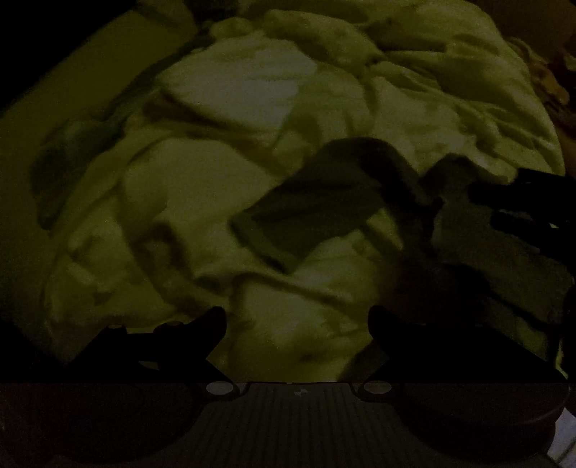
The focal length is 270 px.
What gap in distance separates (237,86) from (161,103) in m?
0.100

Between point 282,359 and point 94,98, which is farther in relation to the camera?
point 94,98

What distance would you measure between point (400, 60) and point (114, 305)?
0.563m

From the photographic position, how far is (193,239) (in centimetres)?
21.8

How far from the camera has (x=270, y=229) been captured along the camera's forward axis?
0.233 meters

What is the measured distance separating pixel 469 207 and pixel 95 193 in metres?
0.449

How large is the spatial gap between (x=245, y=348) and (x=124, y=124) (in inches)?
13.25

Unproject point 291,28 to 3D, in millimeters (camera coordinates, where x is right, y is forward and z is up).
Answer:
(-9, 341, 356)

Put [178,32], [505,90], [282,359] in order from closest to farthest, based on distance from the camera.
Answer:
[282,359] → [505,90] → [178,32]

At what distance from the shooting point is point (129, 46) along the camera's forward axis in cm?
38.1

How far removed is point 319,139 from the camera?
0.976 feet

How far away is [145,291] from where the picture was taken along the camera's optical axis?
250 millimetres

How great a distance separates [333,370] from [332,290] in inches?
2.53

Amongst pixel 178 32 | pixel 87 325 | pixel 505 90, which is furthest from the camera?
pixel 178 32

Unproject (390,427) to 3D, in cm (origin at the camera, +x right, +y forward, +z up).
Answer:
(2.0, 4.6, -3.9)

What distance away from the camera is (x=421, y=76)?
0.363 meters

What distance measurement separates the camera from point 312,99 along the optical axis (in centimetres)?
33.4

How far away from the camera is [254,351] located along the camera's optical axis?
201 millimetres

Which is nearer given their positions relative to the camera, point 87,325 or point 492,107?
point 87,325

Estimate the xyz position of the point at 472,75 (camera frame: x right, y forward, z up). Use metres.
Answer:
(0.302, 0.323, 0.292)

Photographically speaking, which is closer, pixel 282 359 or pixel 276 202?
pixel 282 359

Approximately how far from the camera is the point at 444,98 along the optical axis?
336 millimetres

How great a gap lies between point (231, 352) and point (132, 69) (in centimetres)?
52.7
